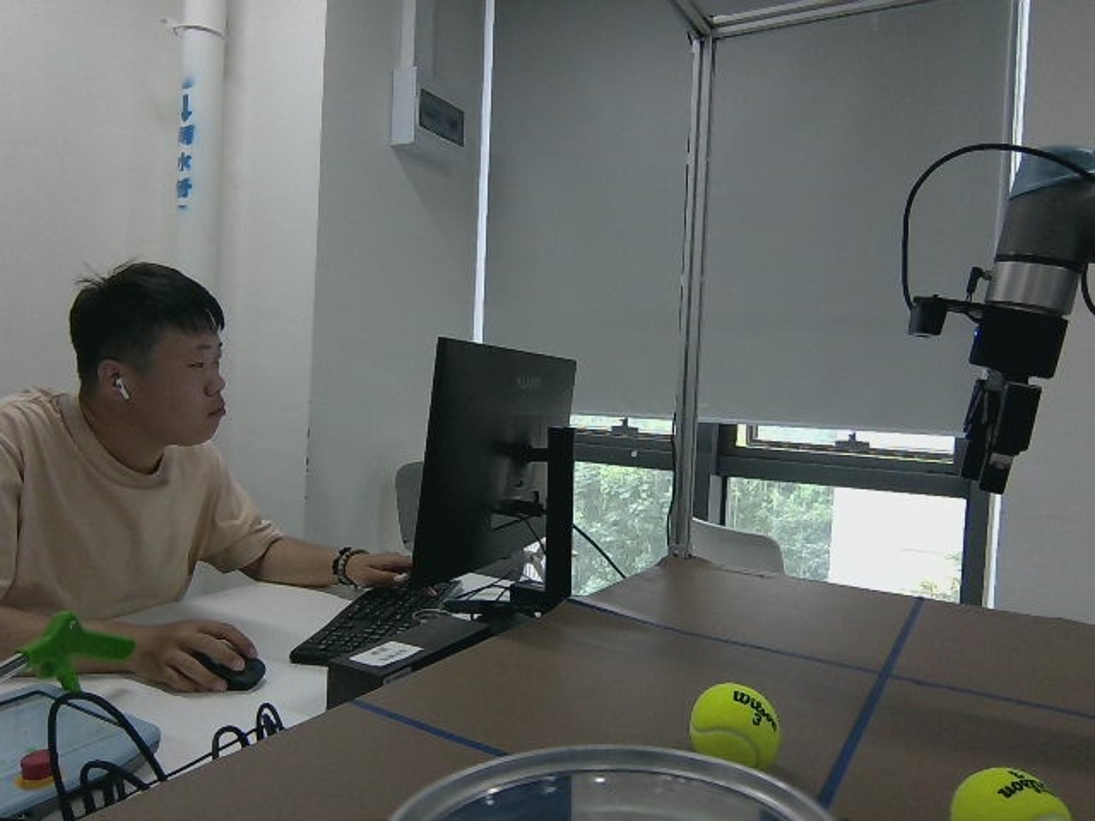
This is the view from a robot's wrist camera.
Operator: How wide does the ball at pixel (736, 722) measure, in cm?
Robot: To grasp the ball at pixel (736, 722), the gripper must open about 6.8 cm.
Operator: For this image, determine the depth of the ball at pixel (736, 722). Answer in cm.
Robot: From the lens, the ball at pixel (736, 722) is about 59.8 cm away.
